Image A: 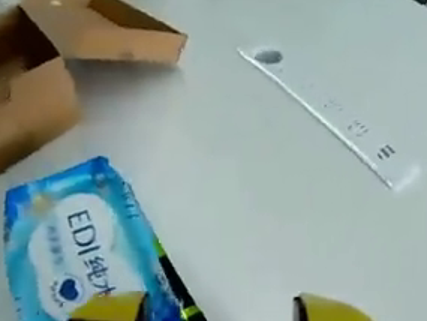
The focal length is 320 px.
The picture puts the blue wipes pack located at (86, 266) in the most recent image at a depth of eight inches.
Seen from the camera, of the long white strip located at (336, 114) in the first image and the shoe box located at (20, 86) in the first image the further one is the long white strip.
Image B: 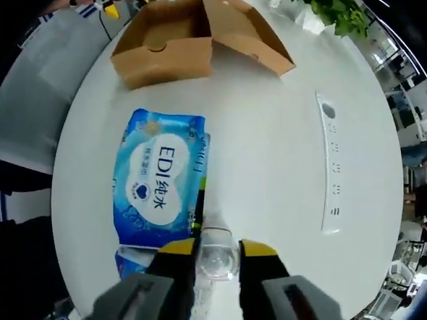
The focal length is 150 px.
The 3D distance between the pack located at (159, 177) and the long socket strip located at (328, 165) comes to eleven inches.
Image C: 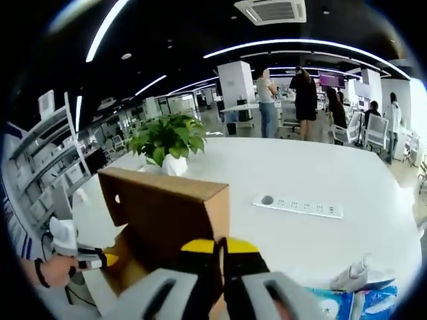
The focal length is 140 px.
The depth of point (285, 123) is one hundred five inches.
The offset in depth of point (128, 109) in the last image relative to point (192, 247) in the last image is one hundred eighty-four inches.
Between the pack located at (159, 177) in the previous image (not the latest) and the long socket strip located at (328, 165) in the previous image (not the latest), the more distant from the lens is the long socket strip.
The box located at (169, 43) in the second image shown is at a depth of six inches.
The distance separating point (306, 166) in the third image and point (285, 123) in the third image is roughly one hundred one inches.
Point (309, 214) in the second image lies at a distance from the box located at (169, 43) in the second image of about thirteen inches.
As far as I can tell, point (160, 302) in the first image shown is seven inches from the camera.
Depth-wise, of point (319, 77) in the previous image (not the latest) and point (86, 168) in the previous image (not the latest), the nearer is point (86, 168) in the previous image (not the latest).
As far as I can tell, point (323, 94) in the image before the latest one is ten inches from the camera.
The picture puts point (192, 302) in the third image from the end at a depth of eight inches.
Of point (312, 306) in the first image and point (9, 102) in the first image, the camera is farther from point (9, 102) in the first image.
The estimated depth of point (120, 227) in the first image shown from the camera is nine inches.
